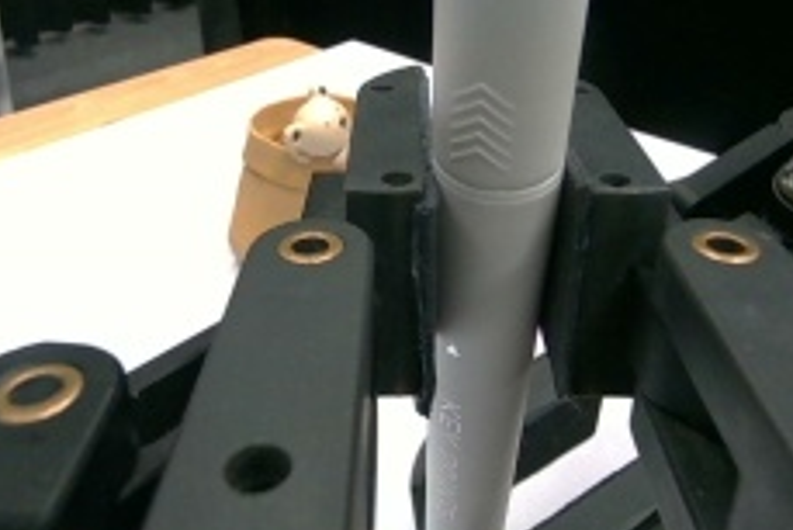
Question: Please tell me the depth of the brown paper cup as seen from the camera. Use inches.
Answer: 14.0

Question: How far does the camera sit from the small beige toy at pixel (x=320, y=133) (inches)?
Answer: 13.1

